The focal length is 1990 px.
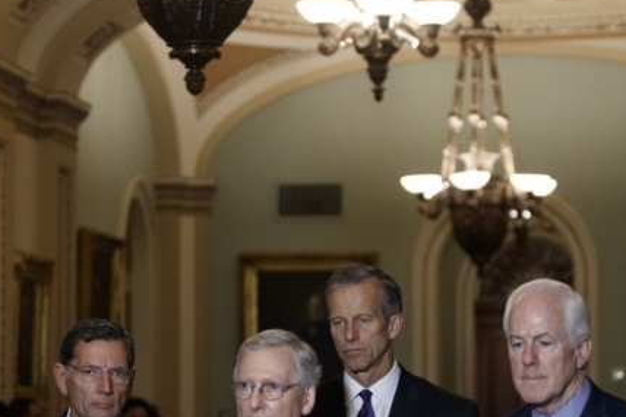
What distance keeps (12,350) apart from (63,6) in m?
2.69

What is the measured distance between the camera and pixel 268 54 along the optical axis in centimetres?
2142

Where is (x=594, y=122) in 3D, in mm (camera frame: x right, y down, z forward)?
(3043, -933, 21600)

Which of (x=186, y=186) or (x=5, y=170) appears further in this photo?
(x=186, y=186)

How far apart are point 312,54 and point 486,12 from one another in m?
4.71

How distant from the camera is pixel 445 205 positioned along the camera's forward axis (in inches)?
711

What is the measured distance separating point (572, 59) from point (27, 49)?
8345 mm

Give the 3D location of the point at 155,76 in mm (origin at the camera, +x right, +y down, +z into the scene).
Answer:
(-1642, -1374, 20751)

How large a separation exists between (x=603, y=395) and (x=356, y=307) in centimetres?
84

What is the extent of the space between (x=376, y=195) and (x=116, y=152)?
11.9ft

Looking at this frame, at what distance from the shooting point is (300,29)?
68.7 ft

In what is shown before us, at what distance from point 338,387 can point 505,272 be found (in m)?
16.2

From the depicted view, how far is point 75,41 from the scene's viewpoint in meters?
15.7

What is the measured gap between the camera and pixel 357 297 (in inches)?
216

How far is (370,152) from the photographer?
21.9 metres

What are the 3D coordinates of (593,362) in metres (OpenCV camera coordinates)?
(2.86, 1.57, 20.42)

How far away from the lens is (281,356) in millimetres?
4675

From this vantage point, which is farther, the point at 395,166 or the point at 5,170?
the point at 395,166

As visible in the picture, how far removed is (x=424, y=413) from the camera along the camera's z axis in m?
5.55

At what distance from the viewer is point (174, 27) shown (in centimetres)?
745
